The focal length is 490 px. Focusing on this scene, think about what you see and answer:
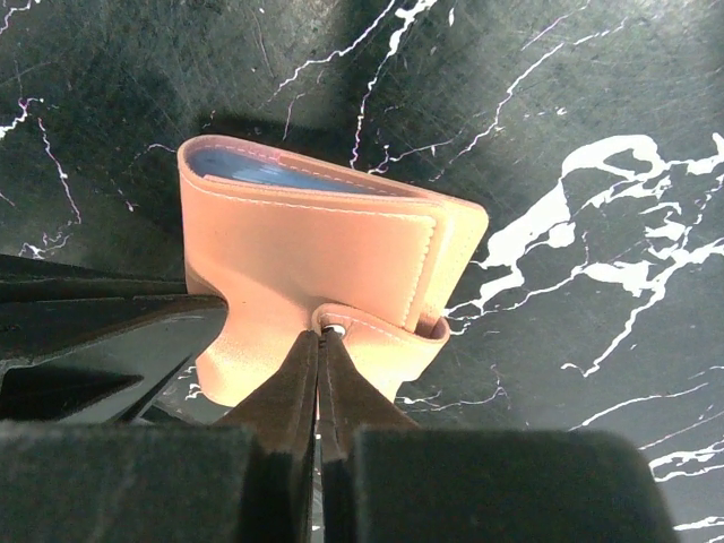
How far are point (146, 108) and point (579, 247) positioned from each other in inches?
4.83

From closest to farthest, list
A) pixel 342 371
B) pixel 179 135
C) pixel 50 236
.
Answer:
pixel 342 371 → pixel 179 135 → pixel 50 236

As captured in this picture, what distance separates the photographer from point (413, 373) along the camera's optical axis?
0.161 meters

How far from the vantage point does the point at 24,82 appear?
0.404ft

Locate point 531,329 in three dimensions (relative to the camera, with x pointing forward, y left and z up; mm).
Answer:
(164, -55, -19)

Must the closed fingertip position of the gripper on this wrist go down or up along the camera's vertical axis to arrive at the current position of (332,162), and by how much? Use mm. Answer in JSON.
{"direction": "up", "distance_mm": 49}

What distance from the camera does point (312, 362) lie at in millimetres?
113

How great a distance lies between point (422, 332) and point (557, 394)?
0.218 ft

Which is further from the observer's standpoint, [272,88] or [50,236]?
[50,236]

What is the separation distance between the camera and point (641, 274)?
5.65 inches

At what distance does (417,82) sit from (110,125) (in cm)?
8.3

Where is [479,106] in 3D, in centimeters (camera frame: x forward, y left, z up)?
(11.6, -2.7, 3.8)

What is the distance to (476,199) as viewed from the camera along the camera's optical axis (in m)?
0.133

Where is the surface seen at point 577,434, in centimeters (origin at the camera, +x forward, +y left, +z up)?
(3.5, -1.5, -1.1)

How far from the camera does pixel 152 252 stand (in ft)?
0.527

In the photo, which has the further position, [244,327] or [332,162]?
[244,327]

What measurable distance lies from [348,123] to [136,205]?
0.073 meters

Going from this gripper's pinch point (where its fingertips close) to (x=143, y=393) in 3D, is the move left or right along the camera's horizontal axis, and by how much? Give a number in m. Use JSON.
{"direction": "left", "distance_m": 0.052}

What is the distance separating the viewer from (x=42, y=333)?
9.9cm

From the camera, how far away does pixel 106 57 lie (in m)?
0.116

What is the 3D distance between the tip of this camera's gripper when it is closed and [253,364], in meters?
0.039

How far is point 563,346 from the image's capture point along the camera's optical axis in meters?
0.168

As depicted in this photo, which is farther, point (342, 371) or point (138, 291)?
point (138, 291)

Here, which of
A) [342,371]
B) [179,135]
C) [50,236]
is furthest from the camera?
[50,236]

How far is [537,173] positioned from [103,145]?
0.118 meters

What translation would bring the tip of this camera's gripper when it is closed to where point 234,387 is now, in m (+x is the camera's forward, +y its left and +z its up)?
(0.032, 0.034, -0.023)
